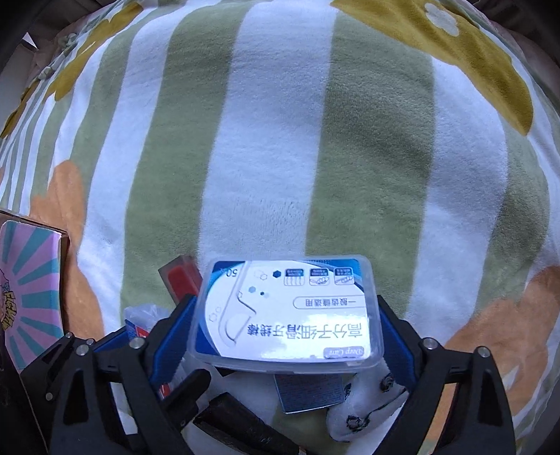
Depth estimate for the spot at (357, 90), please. ~0.11m
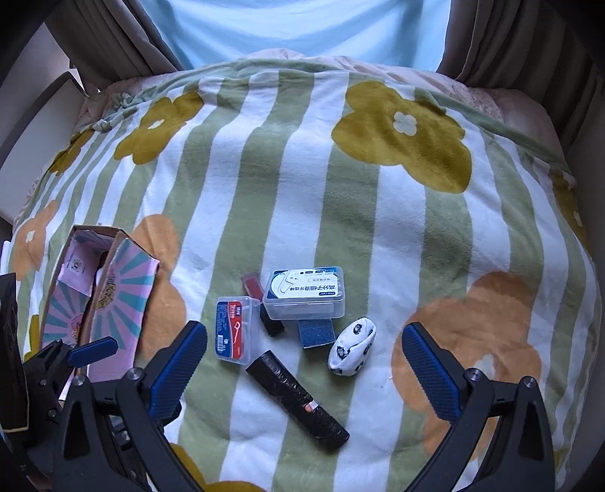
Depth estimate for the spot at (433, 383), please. ~0.07m
